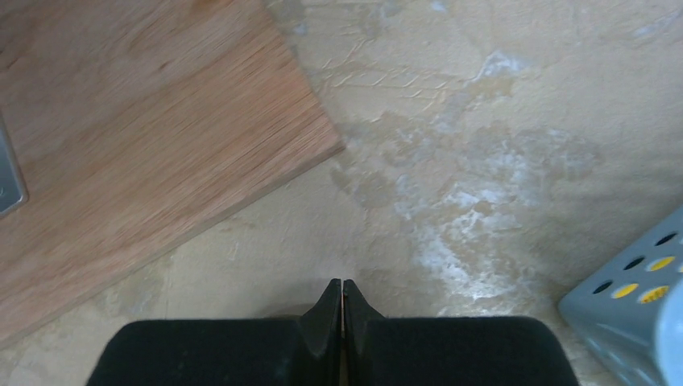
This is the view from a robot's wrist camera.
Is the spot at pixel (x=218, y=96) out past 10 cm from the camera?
yes
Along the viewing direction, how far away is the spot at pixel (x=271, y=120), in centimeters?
17.8
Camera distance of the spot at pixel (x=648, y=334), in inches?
3.1
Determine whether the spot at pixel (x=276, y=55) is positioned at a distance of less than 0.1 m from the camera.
no
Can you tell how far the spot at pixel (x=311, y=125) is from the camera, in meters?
0.174
